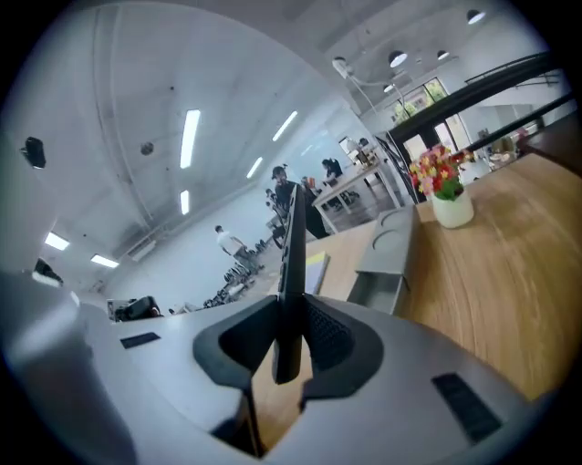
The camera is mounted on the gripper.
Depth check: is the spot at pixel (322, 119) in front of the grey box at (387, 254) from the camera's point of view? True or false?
false

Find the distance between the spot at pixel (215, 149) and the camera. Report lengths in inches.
around 137.7 inches

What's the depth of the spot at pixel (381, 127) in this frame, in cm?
around 472.2 centimetres

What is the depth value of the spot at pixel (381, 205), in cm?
around 203.3 centimetres

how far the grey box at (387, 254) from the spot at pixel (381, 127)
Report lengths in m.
around 7.763 metres

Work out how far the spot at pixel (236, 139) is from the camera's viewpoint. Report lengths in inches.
around 151.9 inches

